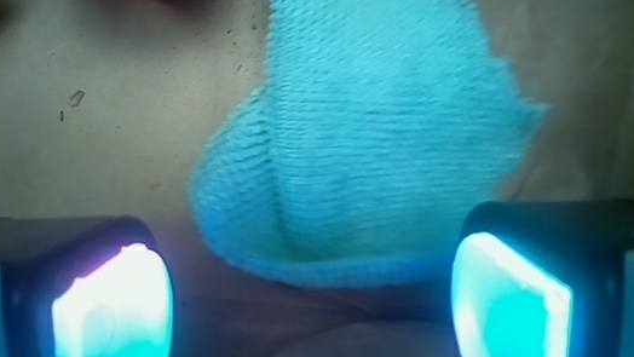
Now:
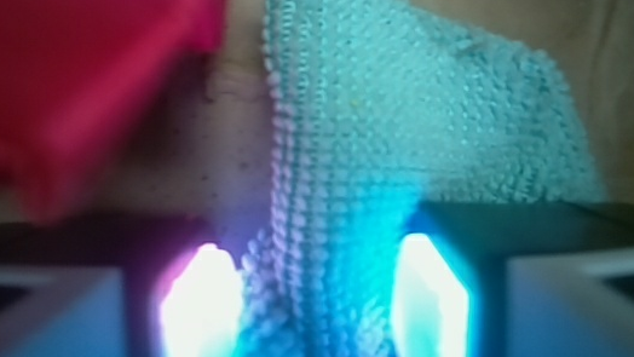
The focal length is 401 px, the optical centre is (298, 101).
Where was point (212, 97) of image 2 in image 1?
out of view
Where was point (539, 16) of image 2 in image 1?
out of view
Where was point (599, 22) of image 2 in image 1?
out of view
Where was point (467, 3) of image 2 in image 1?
out of view
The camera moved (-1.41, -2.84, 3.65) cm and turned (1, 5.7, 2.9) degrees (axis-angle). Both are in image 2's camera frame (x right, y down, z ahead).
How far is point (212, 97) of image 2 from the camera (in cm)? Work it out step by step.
In image 1: out of view, so can't triangulate
Estimated depth ≈ 6.8 cm
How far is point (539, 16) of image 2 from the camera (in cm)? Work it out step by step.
In image 1: out of view, so can't triangulate
Estimated depth ≈ 7.8 cm
